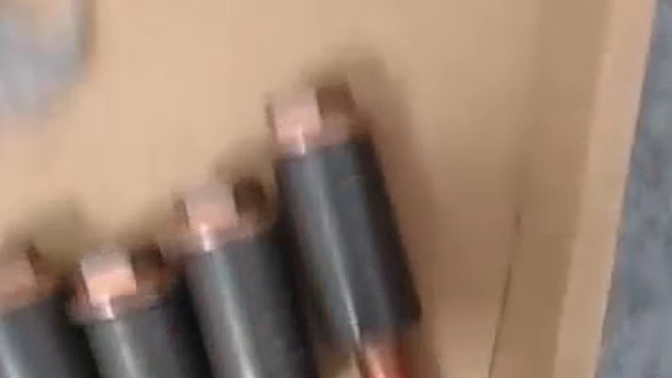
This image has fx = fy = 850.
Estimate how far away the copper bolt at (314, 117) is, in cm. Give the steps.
Actual span ≈ 1.6 cm
Opposite edges: (273, 130), (354, 105)
Span in pixels = √((354 − 273)² + (130 − 105)²) = 85 px
Depth = focal length × actual span ÷ span in pixels = 850 × 1.6 ÷ 85 = 16.0 cm
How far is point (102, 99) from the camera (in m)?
0.16
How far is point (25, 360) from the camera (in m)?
0.15
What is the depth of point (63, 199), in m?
0.16
